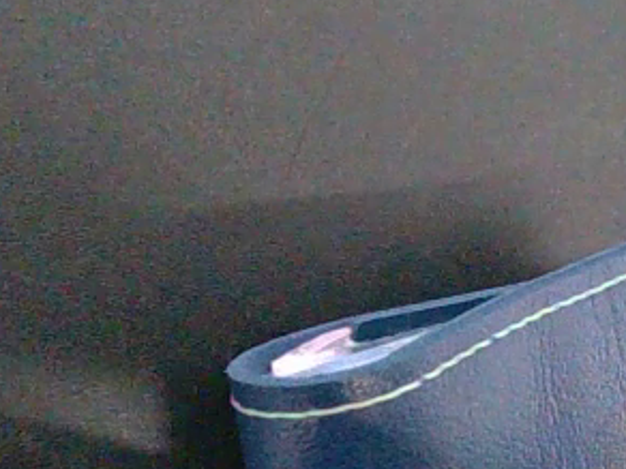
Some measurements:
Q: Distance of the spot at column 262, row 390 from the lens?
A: 7.5 centimetres.
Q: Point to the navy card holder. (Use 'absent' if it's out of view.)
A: column 534, row 395
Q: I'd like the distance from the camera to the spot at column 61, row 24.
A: Close to 8.1 centimetres.
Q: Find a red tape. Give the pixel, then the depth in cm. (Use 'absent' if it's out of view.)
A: absent
